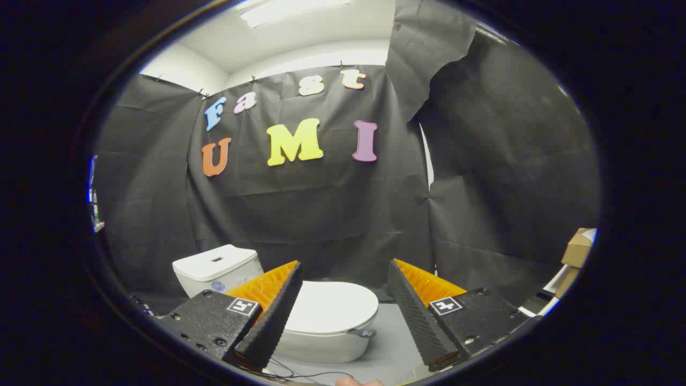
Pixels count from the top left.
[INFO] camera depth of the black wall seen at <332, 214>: 111.8 centimeters
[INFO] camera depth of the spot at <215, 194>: 106.6 centimeters
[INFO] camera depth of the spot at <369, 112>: 106.7 centimeters
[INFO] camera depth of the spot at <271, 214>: 110.2 centimeters
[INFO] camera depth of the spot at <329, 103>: 106.6 centimeters
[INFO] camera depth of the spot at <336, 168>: 110.0 centimeters
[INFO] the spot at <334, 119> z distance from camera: 107.1 centimeters
